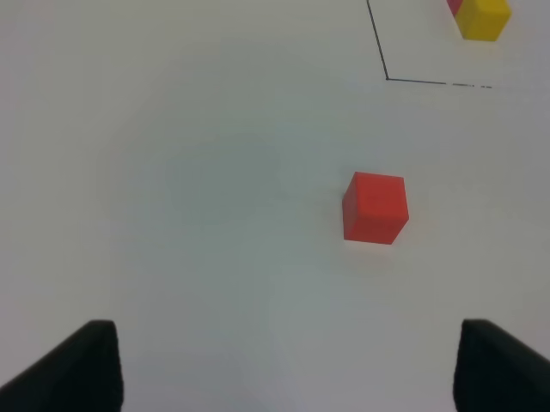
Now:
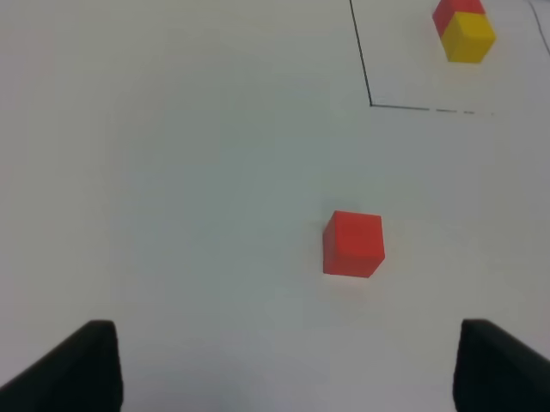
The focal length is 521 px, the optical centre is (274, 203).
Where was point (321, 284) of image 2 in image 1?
[342, 250]
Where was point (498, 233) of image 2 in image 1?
[523, 200]
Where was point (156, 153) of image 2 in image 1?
[169, 124]
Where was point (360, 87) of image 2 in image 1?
[375, 62]
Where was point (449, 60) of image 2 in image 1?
[463, 38]
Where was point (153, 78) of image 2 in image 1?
[165, 54]
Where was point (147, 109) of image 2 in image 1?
[159, 83]
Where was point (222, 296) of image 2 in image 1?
[239, 261]
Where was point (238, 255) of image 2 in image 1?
[255, 222]
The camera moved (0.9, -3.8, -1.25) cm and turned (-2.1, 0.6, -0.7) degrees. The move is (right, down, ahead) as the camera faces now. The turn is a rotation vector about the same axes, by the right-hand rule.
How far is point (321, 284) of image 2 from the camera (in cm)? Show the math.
In image 1: (342, 250)
Lens distortion: small
With the camera's turn undone = (342, 250) rotated by (2.1, -0.6, 0.7) degrees = (336, 232)
Shift in y = 232 - 284 = -52 px
Pixels from centre = 232 - 203 = 29 px
Depth = (focal length × move down - pixels from centre × move ahead) / shift = (521 × (-3.8) - 29 × (-1.25)) / (-52) = (-1979.8 - (-36.25)) / (-52) = -1943.55 / (-52) = 37.4 cm
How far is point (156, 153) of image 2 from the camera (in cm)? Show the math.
In image 1: (169, 124)
Lens distortion: small
With the camera's turn undone = (169, 124) rotated by (2.1, -0.6, 0.7) degrees = (164, 103)
Shift in y = 103 - 153 = -50 px
Pixels from centre = 103 - 203 = -100 px
Depth = (focal length × move down - pixels from centre × move ahead) / shift = (521 × (-3.8) - (-100) × (-1.25)) / (-50) = (-1979.8 - 125) / (-50) = -2104.8 / (-50) = 42.1 cm
